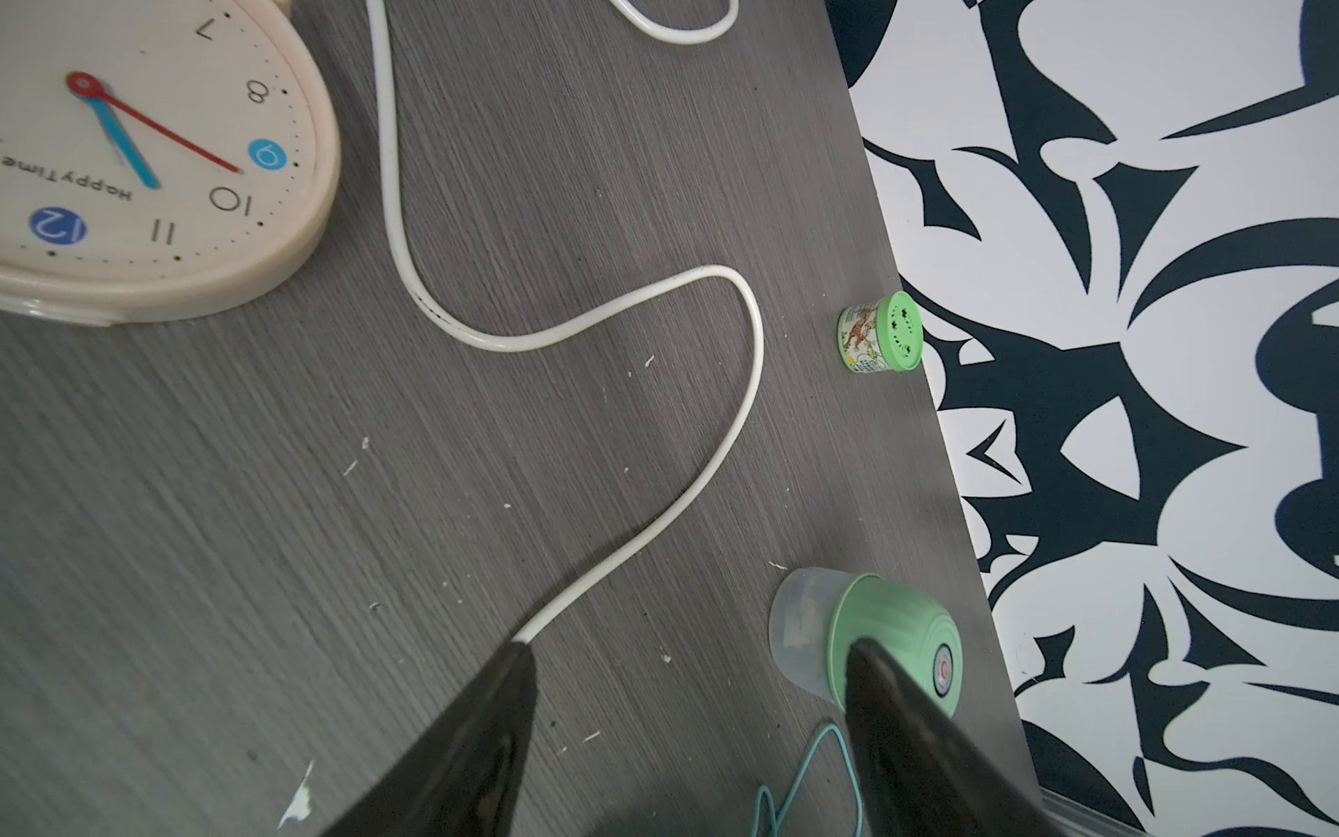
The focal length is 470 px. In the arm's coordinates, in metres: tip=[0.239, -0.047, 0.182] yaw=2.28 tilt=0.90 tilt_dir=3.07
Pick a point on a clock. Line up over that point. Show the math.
Clock: pixel (169, 134)
Going straight down, the gripper lands at: (682, 667)
Offset right in the image ≈ -0.097 m
Offset up in the image ≈ 0.136 m
Image right, in the arm's axes = (cos(yaw), sin(yaw)) = (cos(2.28), sin(2.28)) = (-0.651, 0.759)
Image up, in the arm's axes = (-sin(yaw), cos(yaw)) = (-0.759, -0.651)
Move = offset right * image right + offset up * image up = -0.097 * (-0.651, 0.759) + 0.136 * (-0.759, -0.651) = (-0.040, -0.162) m
Goal = tip + move = (0.239, -0.047) + (-0.040, -0.162) = (0.199, -0.209) m
Distance to move = sqrt((-0.040)^2 + (-0.162)^2) = 0.167 m
Lined up before moving (within 0.02 m)? 0.167 >= 0.02, so no
